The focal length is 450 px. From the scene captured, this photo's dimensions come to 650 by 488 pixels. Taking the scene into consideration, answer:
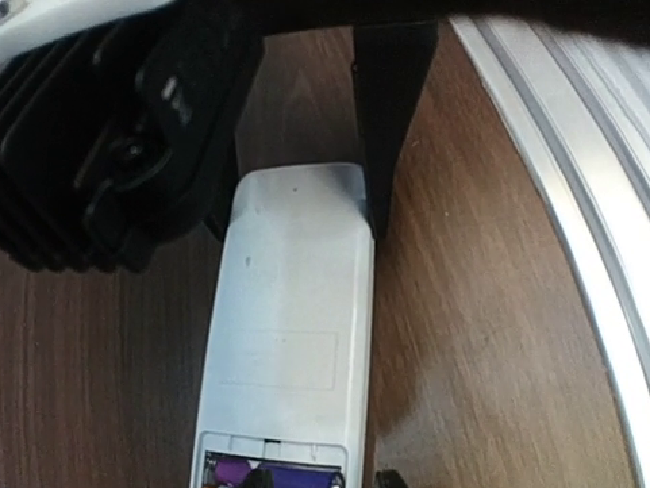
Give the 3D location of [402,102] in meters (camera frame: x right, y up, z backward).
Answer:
(0.020, 0.037, -0.115)

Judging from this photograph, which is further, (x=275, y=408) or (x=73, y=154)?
(x=275, y=408)

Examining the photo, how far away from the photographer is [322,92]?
0.697 feet

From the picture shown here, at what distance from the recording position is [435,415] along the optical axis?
13.8 cm

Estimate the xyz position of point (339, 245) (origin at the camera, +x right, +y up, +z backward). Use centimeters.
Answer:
(0.5, 0.0, -15.1)

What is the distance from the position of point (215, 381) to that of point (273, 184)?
75mm

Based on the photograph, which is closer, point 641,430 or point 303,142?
point 641,430

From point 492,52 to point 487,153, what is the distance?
66 millimetres

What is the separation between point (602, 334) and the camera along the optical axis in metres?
0.14

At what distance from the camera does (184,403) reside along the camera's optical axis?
15.6 cm

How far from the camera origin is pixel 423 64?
10.6cm

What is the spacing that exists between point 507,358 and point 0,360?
22.9cm

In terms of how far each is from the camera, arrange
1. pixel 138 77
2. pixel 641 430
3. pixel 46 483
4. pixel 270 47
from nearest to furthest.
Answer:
pixel 138 77
pixel 641 430
pixel 46 483
pixel 270 47

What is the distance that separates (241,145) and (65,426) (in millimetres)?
150

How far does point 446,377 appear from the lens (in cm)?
14.2

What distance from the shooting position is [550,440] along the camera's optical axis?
12.5cm

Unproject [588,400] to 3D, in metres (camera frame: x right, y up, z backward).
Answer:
(0.088, -0.051, -0.128)

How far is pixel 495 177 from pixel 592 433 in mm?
103

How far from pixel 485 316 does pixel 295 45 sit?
174 millimetres

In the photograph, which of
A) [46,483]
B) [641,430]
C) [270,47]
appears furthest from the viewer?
[270,47]

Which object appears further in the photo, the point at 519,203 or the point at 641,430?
the point at 519,203

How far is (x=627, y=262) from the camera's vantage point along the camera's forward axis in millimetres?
144

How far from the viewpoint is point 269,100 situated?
21.8 centimetres
